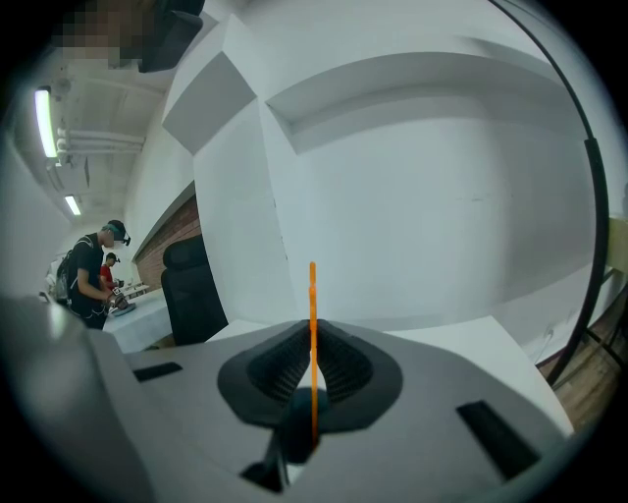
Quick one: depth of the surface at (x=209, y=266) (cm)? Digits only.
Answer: 66.0
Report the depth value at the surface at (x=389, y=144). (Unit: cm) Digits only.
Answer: 37.7
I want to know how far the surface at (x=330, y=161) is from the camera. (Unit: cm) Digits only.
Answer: 45.7
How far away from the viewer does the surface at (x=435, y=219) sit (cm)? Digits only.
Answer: 37.2
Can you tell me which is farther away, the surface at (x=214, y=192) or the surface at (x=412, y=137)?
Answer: surface at (x=214, y=192)
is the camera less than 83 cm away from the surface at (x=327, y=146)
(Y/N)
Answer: Y
